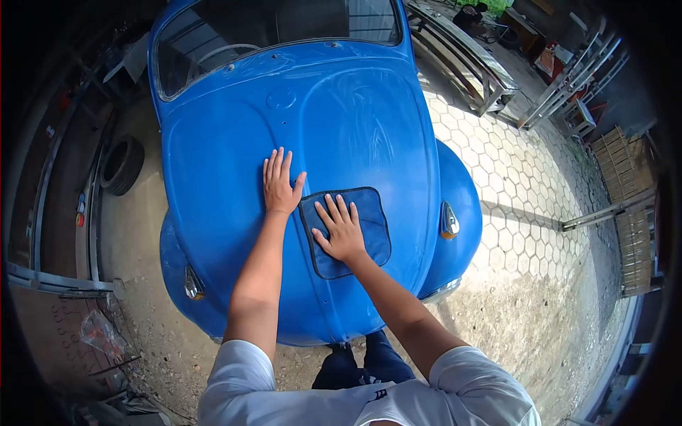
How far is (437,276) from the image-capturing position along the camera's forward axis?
2.789 feet

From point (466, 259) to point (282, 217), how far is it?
79.4cm

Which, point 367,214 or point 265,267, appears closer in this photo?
point 265,267

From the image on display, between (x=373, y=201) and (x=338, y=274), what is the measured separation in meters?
0.231

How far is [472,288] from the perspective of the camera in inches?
55.57

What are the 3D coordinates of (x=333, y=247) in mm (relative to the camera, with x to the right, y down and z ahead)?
(-14, 68, 571)

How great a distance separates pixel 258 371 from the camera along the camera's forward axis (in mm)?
226

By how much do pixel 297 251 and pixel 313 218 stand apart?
107 mm

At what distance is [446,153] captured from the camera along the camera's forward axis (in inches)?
34.98

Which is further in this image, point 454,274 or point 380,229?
point 454,274

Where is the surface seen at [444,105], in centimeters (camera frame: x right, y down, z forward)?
(103.8, -114.2, 175.1)

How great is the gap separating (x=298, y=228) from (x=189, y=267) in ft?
1.568

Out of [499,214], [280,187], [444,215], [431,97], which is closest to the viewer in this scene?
[280,187]

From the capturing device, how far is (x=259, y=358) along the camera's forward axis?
9.65 inches

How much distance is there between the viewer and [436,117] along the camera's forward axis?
1699mm

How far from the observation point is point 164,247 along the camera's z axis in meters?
0.703

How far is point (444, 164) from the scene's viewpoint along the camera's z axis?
82.7 centimetres

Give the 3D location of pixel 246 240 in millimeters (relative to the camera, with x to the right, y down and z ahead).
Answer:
(-258, 53, 569)

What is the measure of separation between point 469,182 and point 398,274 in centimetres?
55.0

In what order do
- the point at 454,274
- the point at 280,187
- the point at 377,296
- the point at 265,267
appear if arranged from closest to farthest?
the point at 265,267, the point at 377,296, the point at 280,187, the point at 454,274

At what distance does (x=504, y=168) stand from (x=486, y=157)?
0.826 feet

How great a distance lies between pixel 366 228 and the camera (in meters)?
0.604

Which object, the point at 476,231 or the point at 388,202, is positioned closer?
the point at 388,202
